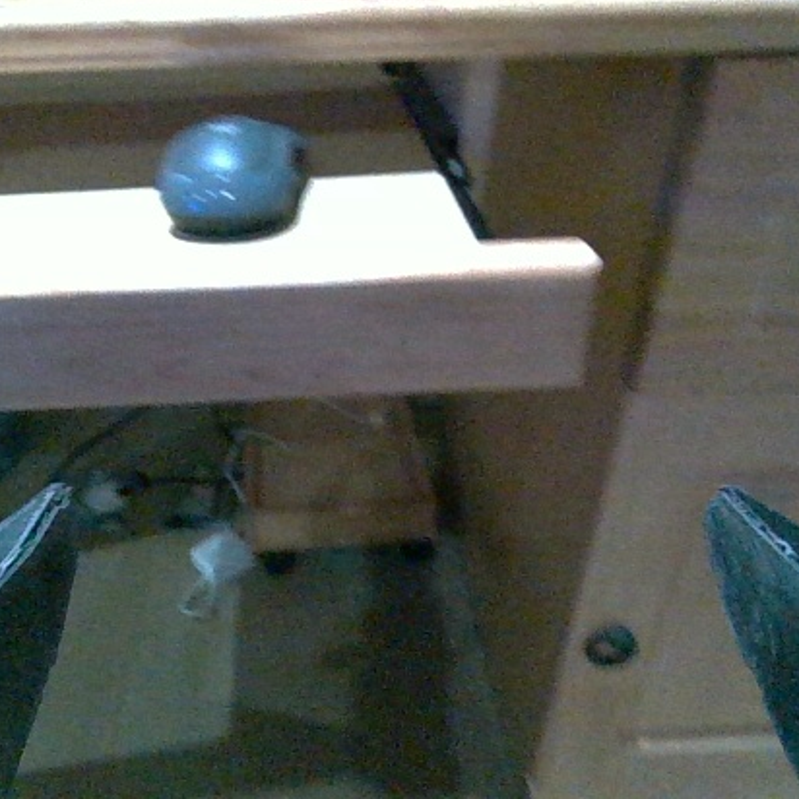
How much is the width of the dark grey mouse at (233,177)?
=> Around 6.1 cm.
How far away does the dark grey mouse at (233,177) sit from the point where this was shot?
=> Around 29.6 cm.
